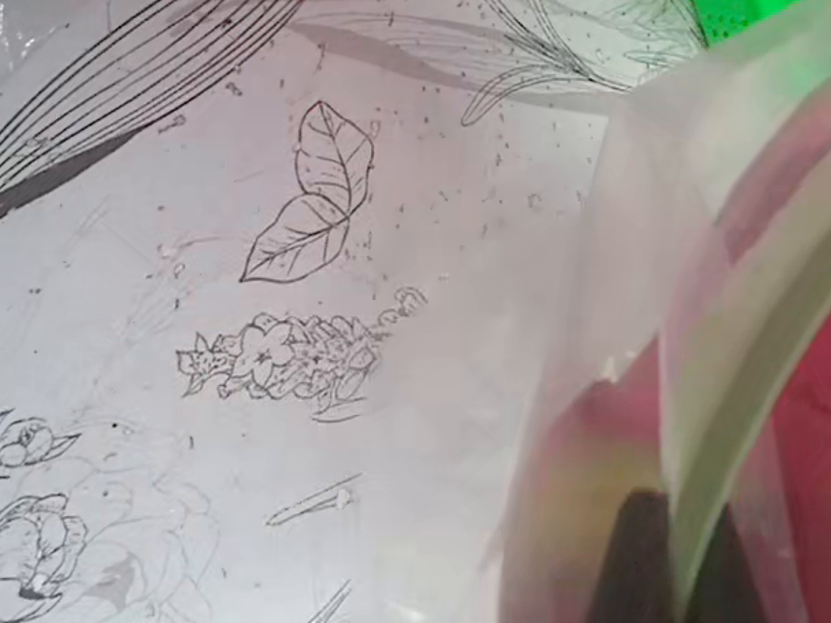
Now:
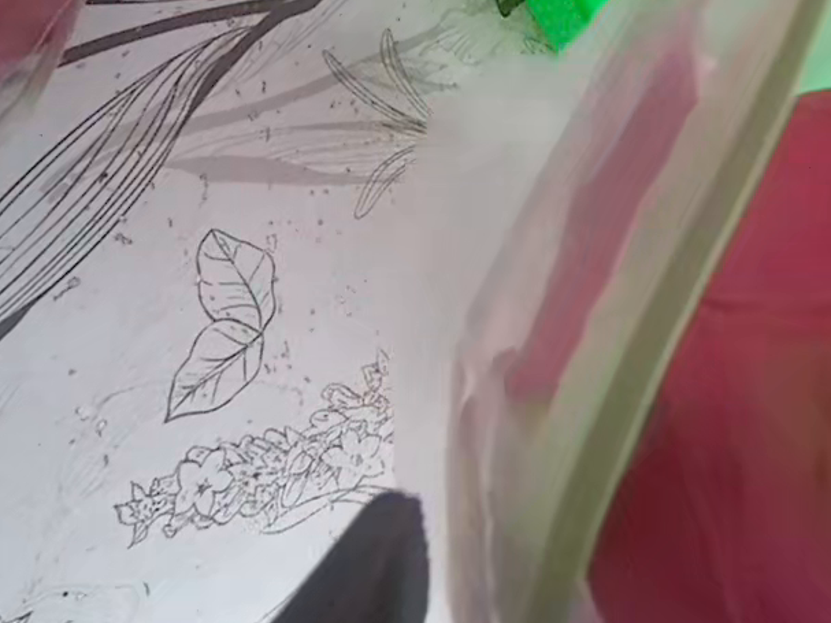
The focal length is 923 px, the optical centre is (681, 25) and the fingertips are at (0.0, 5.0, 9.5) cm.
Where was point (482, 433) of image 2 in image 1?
[549, 402]
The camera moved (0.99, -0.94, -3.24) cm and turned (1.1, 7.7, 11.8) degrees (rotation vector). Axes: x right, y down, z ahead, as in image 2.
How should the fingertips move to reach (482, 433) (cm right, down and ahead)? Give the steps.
Same point in image 1: (549, 402)
Lens distortion: small, but non-square pixels can throw off triangulation
Estimated depth ≈ 10.7 cm
Right of the camera ≈ -2.3 cm
Down from the camera ≈ 4.4 cm
Offset = (right, down, depth) - fingertips = (-2.3, 4.4, 10.7) - (0.0, 5.0, 9.5) = (-2.3, -0.6, 1.2) cm
Between the fingers? maybe
